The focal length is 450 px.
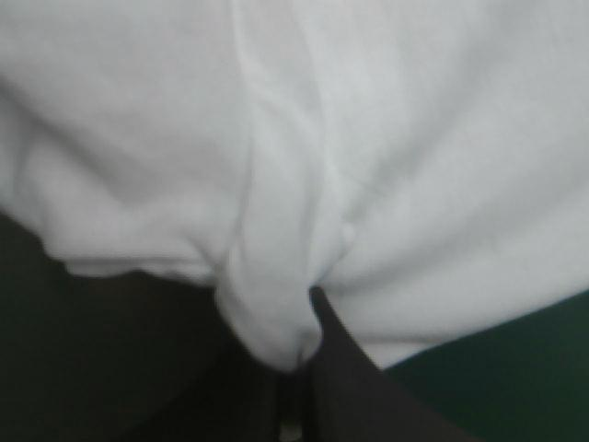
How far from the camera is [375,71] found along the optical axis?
9.3cm

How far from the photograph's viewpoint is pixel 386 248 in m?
0.104

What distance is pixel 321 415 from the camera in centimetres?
6.4

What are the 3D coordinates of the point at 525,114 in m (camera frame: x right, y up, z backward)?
(0.052, 0.019, -0.101)

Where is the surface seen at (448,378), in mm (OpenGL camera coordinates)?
(42, -48, -122)

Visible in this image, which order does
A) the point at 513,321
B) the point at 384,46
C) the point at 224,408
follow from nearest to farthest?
the point at 224,408 < the point at 384,46 < the point at 513,321

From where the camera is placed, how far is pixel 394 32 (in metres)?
0.092

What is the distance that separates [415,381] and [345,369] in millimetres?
53

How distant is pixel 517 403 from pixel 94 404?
0.365 feet

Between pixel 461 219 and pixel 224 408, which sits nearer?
pixel 224 408

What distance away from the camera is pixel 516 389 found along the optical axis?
0.125 meters

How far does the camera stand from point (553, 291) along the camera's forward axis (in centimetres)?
11.5

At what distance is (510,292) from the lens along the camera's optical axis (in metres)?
0.113

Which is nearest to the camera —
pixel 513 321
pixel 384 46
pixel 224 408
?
pixel 224 408

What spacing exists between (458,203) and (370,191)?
21 mm

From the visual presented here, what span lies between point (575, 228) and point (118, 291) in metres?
0.109

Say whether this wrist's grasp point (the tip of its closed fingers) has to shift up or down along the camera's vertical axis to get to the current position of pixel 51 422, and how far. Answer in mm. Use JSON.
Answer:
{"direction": "down", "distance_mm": 23}

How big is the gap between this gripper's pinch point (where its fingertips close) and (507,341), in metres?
0.056

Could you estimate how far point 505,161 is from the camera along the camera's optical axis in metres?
0.104

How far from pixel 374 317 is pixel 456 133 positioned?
0.047 metres

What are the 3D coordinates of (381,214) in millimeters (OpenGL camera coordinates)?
(21, -4, -103)

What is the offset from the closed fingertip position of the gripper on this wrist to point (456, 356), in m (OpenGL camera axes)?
(0.042, -0.010, 0.000)

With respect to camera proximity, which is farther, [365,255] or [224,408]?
[365,255]

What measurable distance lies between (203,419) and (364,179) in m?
0.057

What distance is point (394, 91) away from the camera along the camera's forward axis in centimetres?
9.4

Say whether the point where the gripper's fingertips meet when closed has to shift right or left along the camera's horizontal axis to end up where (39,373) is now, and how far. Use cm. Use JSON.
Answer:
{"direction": "left", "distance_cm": 6.0}

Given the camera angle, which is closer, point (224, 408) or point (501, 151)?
point (224, 408)
